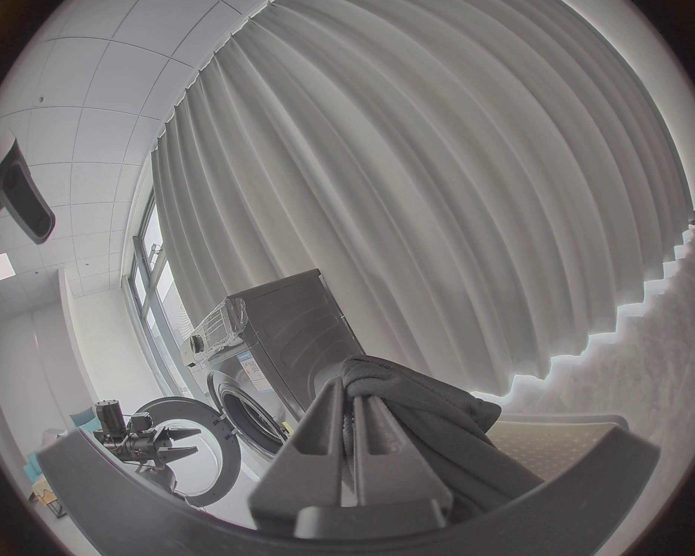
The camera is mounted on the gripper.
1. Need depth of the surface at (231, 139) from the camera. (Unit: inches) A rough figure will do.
33
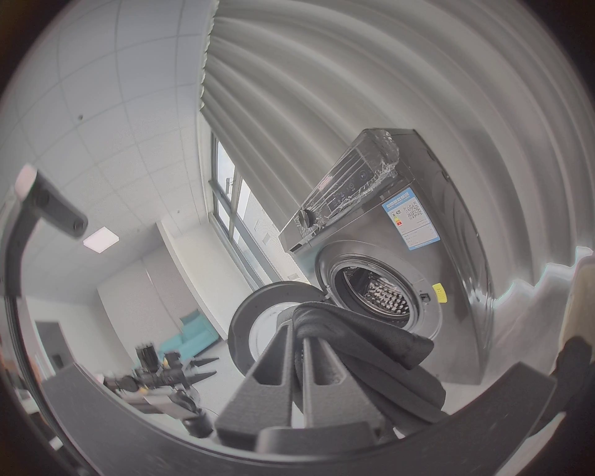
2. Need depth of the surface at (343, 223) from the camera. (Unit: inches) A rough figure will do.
15
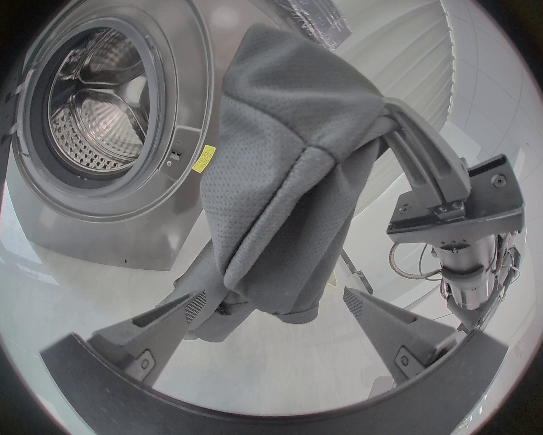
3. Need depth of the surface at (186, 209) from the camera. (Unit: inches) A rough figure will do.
12
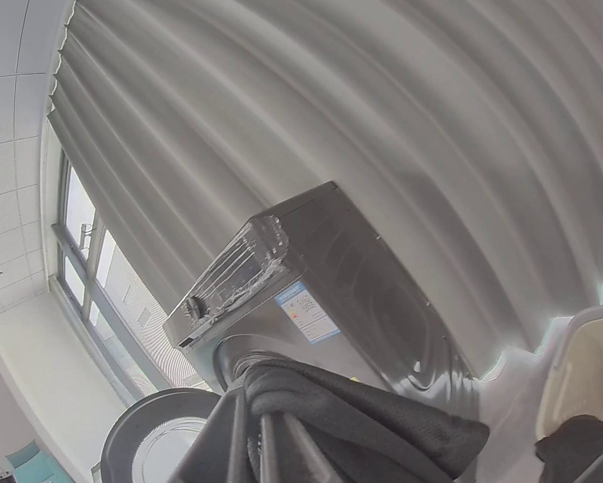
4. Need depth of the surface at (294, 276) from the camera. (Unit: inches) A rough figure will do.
16
